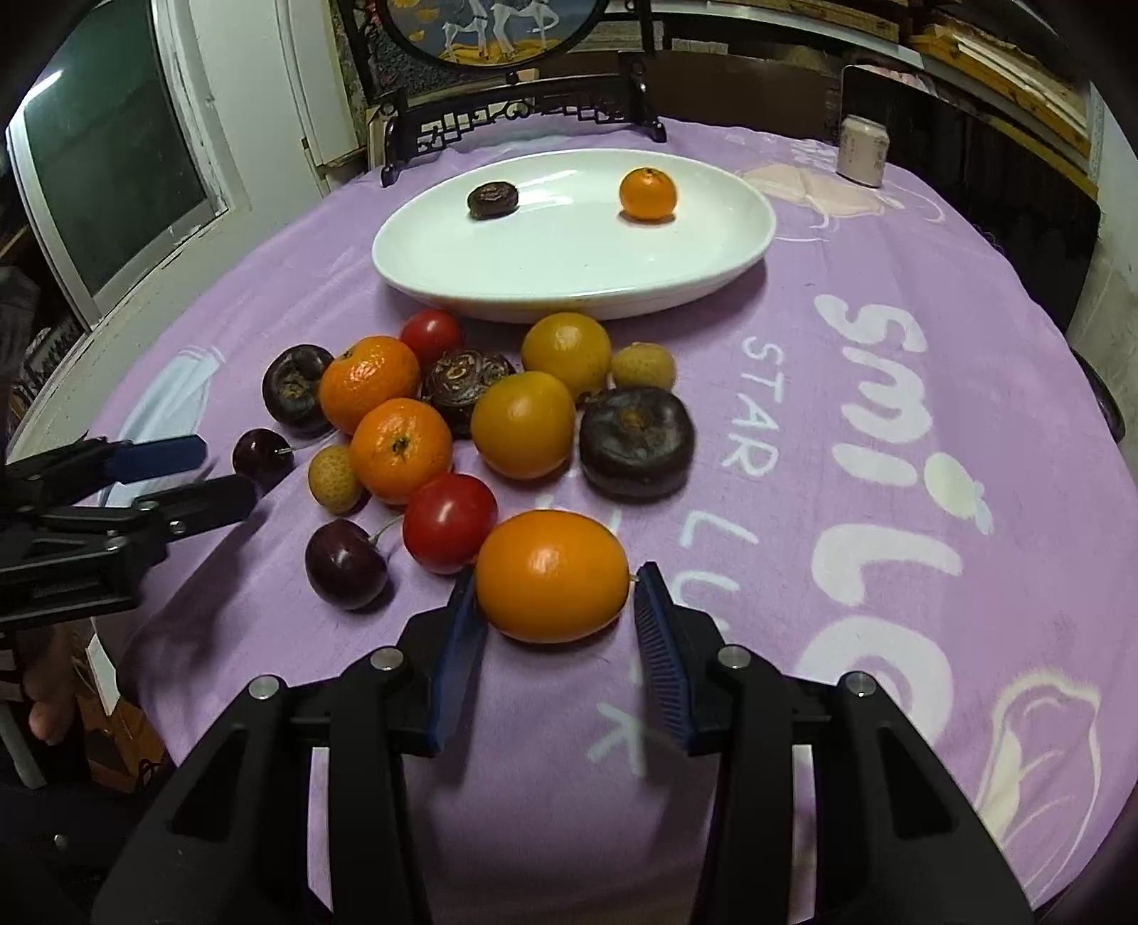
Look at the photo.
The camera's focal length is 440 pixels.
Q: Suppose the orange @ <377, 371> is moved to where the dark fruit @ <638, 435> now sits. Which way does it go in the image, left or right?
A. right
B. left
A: A
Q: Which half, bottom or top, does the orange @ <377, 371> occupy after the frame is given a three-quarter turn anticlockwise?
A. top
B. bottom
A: A
